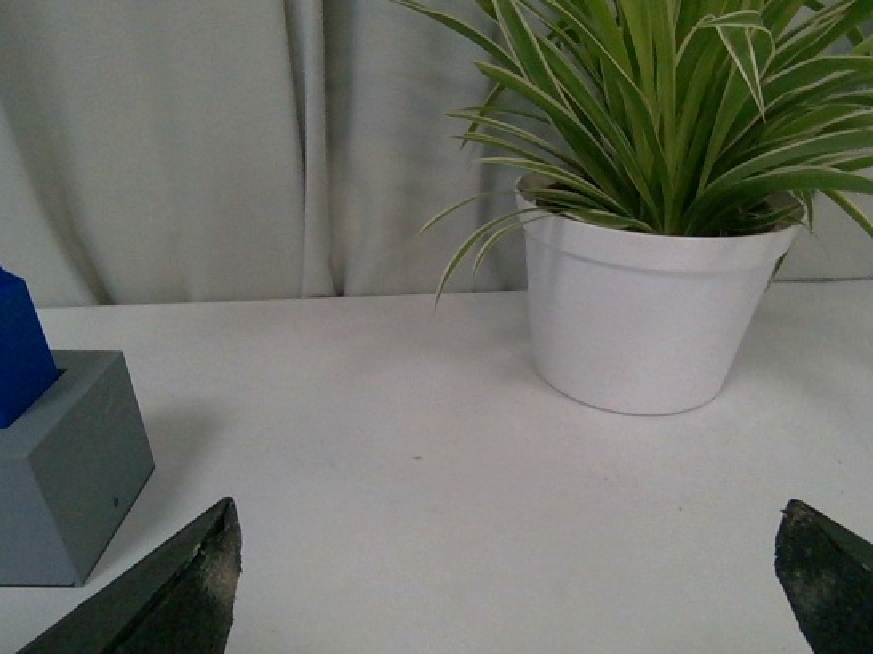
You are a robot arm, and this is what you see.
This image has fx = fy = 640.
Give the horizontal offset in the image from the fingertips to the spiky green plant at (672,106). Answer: 12.0 centimeters right, more or less.
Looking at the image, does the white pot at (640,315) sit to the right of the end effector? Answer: yep
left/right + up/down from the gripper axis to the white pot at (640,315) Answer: Move the gripper 11.3 centimeters right and 9.8 centimeters down.
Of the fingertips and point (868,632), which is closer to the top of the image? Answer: The fingertips are nearer the top of the image than point (868,632).
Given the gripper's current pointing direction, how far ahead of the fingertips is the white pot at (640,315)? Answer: Looks like 28.3 centimeters.
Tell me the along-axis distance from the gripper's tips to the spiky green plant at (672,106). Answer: 30.9 centimeters in the pointing direction.
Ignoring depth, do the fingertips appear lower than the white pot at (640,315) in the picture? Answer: Yep.
